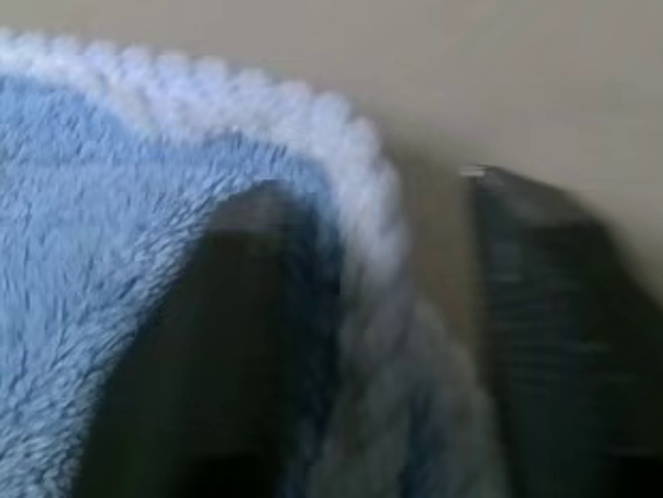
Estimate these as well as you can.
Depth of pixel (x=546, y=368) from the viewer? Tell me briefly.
Maybe 7.2 cm.

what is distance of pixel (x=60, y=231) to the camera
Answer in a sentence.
Pixel (x=60, y=231) sits about 10.3 cm away.

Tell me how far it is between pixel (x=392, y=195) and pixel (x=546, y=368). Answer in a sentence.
It comes to 2.9 cm.

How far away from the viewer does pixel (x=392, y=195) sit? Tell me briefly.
Estimated at 9.4 cm.

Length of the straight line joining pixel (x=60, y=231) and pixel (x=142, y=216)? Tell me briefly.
Approximately 1.1 cm.

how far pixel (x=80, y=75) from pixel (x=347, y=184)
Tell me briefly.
4.2 cm

